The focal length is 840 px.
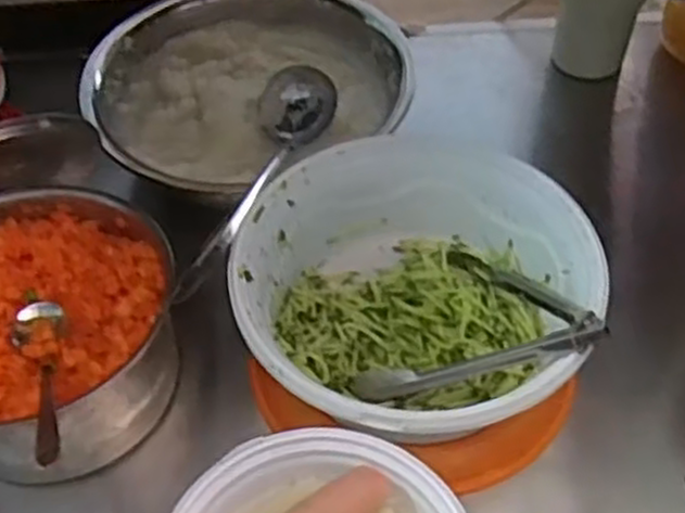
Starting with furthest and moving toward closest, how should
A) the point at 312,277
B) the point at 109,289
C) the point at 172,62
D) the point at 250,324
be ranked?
the point at 172,62, the point at 312,277, the point at 109,289, the point at 250,324

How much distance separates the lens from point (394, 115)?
72.2 cm

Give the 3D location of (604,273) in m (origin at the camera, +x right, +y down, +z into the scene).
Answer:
(0.171, 0.011, 0.550)

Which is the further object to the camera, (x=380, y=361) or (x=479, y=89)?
(x=479, y=89)

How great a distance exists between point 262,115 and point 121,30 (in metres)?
0.15

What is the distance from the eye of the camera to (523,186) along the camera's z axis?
2.068 ft

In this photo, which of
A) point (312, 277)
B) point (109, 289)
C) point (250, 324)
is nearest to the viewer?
point (250, 324)

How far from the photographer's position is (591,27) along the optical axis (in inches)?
32.92

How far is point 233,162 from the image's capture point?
0.70m

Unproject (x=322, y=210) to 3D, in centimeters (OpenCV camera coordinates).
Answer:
(-1.5, -3.5, 65.1)

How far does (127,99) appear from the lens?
75.8 centimetres

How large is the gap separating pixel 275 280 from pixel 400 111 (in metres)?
0.21

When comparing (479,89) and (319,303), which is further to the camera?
(479,89)

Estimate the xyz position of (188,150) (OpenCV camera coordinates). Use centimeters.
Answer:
(-13.2, -9.1, 72.0)

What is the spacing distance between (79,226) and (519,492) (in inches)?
14.49

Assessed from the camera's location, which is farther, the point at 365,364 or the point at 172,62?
the point at 172,62

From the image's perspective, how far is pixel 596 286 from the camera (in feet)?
1.80

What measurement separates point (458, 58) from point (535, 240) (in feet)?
1.05

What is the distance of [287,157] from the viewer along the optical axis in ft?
2.29

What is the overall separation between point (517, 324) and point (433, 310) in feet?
0.20

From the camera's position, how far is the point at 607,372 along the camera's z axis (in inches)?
37.03

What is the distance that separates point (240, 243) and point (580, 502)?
47.9 centimetres

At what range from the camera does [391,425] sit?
1.617 feet
